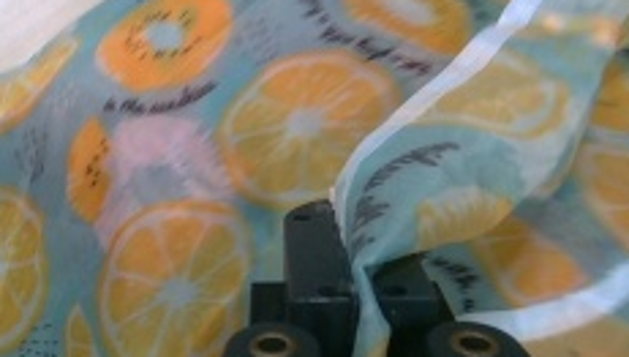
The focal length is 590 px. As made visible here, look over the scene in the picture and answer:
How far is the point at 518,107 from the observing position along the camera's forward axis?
15.7 centimetres

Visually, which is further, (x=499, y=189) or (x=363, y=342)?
(x=499, y=189)

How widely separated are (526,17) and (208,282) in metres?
0.118

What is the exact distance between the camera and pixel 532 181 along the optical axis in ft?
0.480

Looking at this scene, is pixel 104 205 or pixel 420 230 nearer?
pixel 420 230

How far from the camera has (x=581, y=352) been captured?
147mm

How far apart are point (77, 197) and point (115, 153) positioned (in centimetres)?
2.0

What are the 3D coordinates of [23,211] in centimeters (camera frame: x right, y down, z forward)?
(-9.8, 1.1, 19.4)

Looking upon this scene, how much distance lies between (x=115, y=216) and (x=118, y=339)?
0.036m

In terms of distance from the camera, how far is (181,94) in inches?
7.14

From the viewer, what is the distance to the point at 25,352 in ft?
0.592

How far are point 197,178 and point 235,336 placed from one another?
0.332 feet

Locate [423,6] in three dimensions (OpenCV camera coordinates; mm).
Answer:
(34, -54, 191)

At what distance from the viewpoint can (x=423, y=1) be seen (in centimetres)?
19.2

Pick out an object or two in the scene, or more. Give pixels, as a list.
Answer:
- printed film [417, 219]

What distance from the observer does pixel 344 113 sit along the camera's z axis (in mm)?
166

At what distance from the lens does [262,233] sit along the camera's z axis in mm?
161

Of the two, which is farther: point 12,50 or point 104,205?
point 12,50
